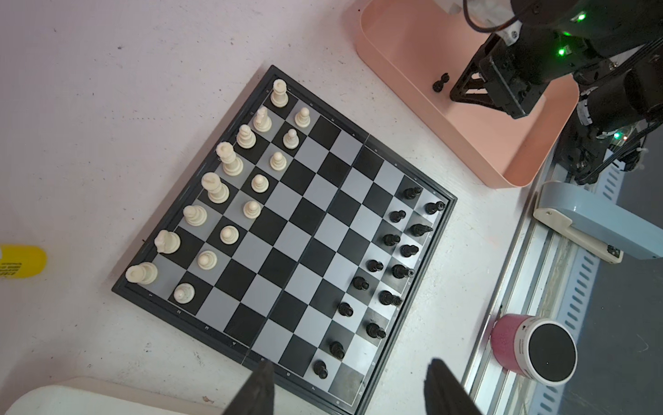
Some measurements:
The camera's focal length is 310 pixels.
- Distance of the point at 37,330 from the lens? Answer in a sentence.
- From the look of it, the point at 37,330 is 27 cm from the camera.
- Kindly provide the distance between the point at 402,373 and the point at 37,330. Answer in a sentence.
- The point at 37,330 lies at a distance from the point at 402,373 of about 34 cm.
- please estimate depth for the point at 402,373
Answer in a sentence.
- The camera is separated from the point at 402,373 by 33 cm.
